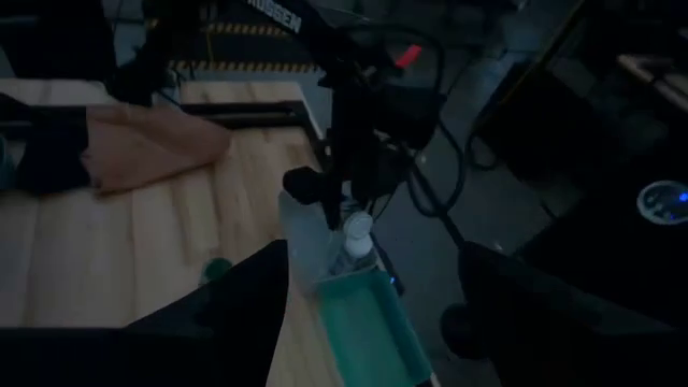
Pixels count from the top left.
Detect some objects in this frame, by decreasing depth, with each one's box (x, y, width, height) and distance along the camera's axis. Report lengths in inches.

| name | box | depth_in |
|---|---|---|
| translucent plastic container | [278, 191, 66, 102] | 26.2 |
| orange cloth | [82, 104, 149, 90] | 25.9 |
| teal plastic tray | [318, 270, 114, 117] | 23.5 |

